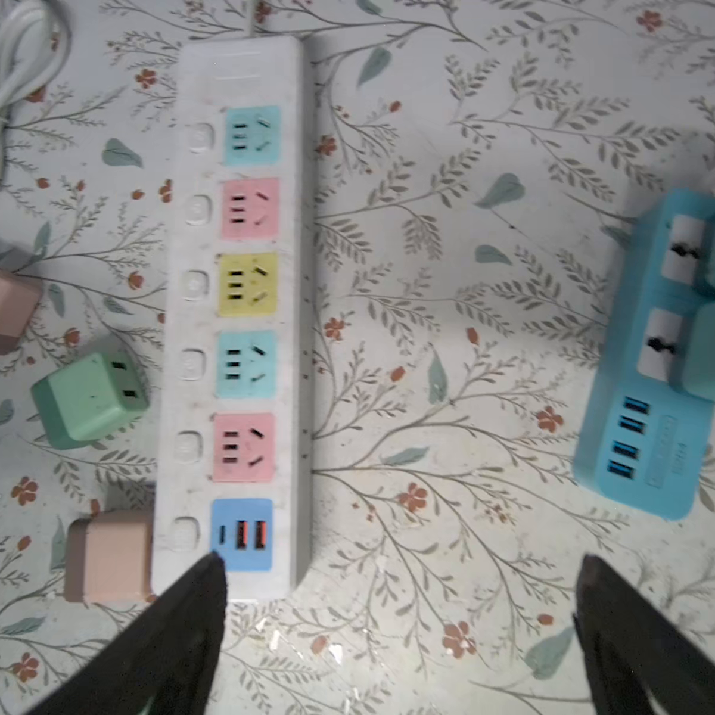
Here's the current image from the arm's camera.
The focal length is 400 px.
Which direction, right or left, do you sweep the teal power strip at <643, 440> to get it closer to the gripper, as the camera sees it?
Answer: Left.
Suppose I mirror this picture across its horizontal axis. Would the white power strip at <233, 468> then appear on the left or right?
Answer: Left.
